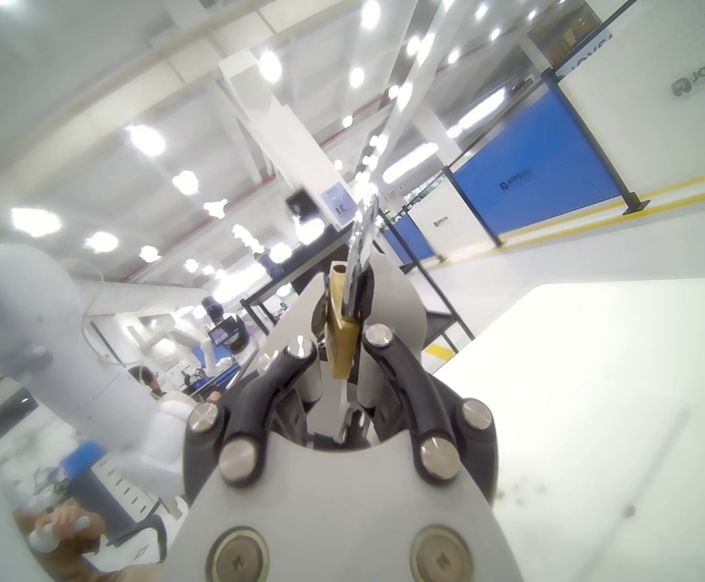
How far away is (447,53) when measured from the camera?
601.4 cm

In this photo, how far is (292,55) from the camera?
14.161ft

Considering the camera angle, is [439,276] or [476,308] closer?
[476,308]

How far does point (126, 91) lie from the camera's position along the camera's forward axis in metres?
3.449

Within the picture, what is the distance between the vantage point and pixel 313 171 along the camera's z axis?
177.41 inches

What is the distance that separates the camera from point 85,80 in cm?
326.4

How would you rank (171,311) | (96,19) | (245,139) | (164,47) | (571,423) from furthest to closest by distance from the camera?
(171,311) > (245,139) > (164,47) > (96,19) > (571,423)

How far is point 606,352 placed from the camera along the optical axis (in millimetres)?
360

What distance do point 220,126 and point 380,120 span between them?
399.6 cm

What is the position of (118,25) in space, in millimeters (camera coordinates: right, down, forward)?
(-3038, -3309, 3018)

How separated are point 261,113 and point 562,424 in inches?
206.87

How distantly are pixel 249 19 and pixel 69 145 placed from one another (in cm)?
314.6

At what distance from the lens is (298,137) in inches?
174.65

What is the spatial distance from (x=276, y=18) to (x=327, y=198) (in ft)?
8.980

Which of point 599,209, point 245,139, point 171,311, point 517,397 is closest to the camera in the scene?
point 517,397

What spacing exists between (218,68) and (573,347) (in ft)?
16.867

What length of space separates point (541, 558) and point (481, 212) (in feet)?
11.212

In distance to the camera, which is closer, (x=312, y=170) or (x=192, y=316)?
(x=312, y=170)

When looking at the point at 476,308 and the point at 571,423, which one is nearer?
the point at 571,423

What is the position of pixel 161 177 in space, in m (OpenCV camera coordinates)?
(-3.619, -1.950, 4.901)

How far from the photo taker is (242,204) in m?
7.056

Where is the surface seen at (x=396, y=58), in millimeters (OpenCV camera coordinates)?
(975, -4791, 5553)

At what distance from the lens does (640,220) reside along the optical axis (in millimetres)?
1620
